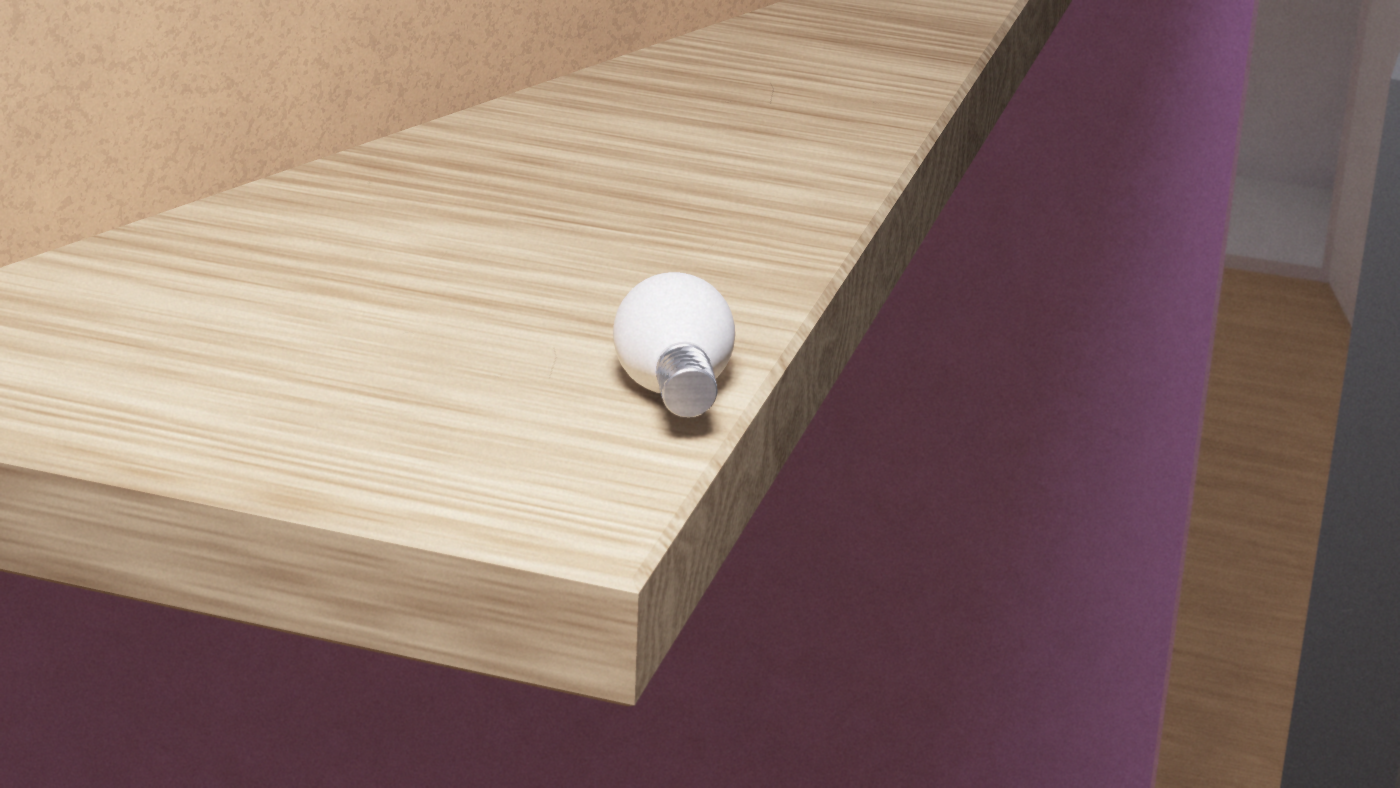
Operator: From the viewpoint of this shot, is the surface at x=1300, y=309 under 600 cm away?
Robot: Yes.
Operator: Which one is closer to the lens, the bulb seen at x=675, y=339 or the surface at x=1165, y=575, in this image? Answer in a sentence.
Robot: When the bulb seen at x=675, y=339 and the surface at x=1165, y=575 are compared by distance to the camera, the closer is the bulb seen at x=675, y=339.
Operator: For this image, determine the depth of the surface at x=12, y=241. Measure in cm. No need to be exact. Answer in a sentence.
Robot: Looking through the camera, the surface at x=12, y=241 is about 70 cm away.
Operator: Need depth of the surface at x=1096, y=197 from the camera. Measure in cm. No need to be exact. Answer in a sentence.
Robot: Relative to the camera, the surface at x=1096, y=197 sits at a depth of 146 cm.
Operator: 420 cm — is the surface at x=1370, y=157 closer than that to the camera?
Robot: Yes.
